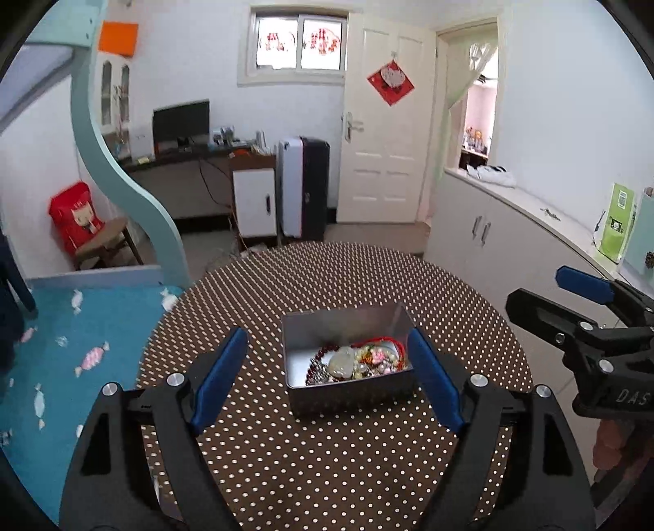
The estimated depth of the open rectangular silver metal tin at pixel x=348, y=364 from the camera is 27.1 centimeters.
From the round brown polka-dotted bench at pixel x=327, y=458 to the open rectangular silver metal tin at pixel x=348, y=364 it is 11.2 centimeters.
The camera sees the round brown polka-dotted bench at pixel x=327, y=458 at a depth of 18.9 centimeters.
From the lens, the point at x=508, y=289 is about 85.8 centimeters away.
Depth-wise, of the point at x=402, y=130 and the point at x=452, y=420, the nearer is the point at x=452, y=420.
